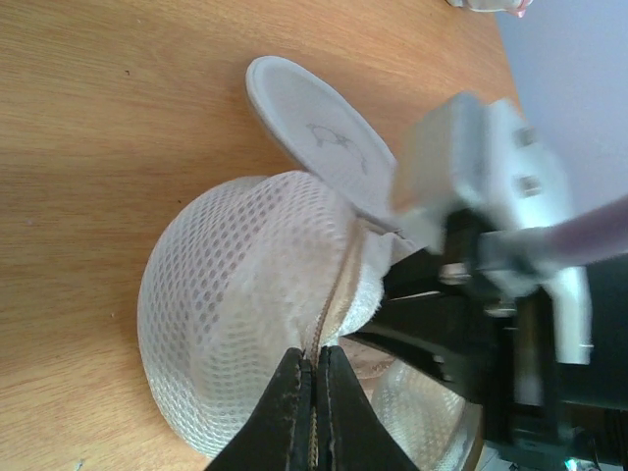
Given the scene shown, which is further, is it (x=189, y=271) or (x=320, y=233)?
(x=189, y=271)

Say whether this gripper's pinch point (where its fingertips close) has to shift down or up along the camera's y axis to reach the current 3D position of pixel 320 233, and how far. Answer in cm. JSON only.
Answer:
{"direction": "up", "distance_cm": 3.4}

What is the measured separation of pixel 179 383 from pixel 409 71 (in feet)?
1.38

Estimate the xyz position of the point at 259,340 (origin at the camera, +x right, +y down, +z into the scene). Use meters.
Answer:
(-0.017, 0.036, 0.130)

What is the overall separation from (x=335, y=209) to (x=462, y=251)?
5.4cm

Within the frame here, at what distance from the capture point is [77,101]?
202 millimetres

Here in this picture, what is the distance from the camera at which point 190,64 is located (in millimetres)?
254

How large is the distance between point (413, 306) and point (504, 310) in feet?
0.11

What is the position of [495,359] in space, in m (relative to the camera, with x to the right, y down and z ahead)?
(0.071, 0.049, 0.147)

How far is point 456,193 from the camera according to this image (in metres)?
0.09

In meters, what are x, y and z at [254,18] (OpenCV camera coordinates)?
(-0.045, -0.170, 0.302)

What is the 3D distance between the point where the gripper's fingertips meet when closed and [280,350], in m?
0.03

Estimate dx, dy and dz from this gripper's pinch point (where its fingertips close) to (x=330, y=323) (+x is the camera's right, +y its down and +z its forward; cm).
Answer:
(0.5, -0.9, 1.2)

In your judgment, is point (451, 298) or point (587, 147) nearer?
point (451, 298)

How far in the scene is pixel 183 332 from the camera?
150 mm

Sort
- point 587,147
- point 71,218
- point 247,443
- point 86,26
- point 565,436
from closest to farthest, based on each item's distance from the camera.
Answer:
point 247,443
point 565,436
point 71,218
point 86,26
point 587,147

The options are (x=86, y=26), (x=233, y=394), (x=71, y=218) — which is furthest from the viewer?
(x=86, y=26)

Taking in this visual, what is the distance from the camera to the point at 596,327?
12.7cm

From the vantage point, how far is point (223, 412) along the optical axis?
0.15 metres

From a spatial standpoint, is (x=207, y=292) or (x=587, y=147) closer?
(x=207, y=292)

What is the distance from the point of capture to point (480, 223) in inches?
3.77

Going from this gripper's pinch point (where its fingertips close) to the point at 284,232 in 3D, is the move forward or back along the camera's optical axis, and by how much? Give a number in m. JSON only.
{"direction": "forward", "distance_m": 0.041}

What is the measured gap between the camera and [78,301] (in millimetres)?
183

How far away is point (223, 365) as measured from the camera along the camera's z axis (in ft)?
0.46

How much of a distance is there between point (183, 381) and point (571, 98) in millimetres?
763

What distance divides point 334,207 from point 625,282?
0.10 meters
